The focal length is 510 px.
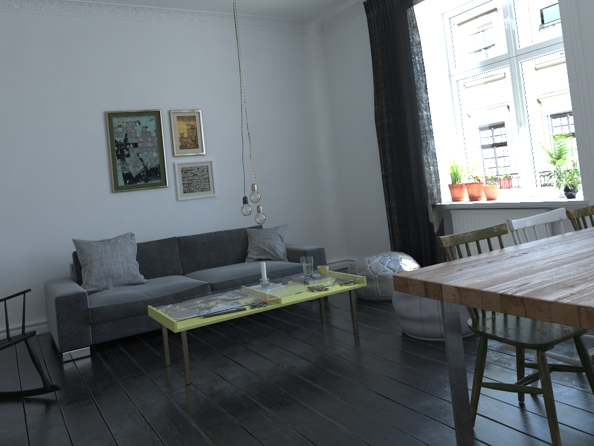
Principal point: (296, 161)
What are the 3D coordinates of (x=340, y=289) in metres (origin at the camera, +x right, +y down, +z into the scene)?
(0.30, 0.88, 3.54)

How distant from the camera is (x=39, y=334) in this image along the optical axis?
4624mm

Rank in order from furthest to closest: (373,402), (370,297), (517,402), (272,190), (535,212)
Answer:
(272,190)
(370,297)
(535,212)
(373,402)
(517,402)

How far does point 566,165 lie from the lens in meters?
4.39

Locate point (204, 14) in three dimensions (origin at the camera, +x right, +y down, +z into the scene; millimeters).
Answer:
(-1026, -1637, 5664)

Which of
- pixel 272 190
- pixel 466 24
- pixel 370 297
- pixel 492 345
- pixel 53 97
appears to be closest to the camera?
pixel 492 345

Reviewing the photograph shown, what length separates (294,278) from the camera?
11113 millimetres

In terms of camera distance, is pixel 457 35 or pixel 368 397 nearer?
pixel 368 397

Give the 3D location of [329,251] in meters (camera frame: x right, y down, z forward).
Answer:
(0.40, 1.10, 6.31)

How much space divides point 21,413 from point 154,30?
3806 millimetres

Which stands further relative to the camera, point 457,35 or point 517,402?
point 457,35

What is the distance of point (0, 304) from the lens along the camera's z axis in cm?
452

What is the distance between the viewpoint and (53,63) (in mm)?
4910

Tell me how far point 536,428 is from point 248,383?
5.00 ft

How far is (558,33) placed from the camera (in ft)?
14.3

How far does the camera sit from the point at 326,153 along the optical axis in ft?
21.0

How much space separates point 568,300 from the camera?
1.43 m

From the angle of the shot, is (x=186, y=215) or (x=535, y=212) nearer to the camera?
(x=535, y=212)

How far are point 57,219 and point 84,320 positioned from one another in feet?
4.51

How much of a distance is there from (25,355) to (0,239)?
1.12 meters

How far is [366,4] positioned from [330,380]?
398 cm

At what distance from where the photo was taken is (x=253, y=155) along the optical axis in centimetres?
590

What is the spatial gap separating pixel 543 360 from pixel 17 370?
3.48 meters
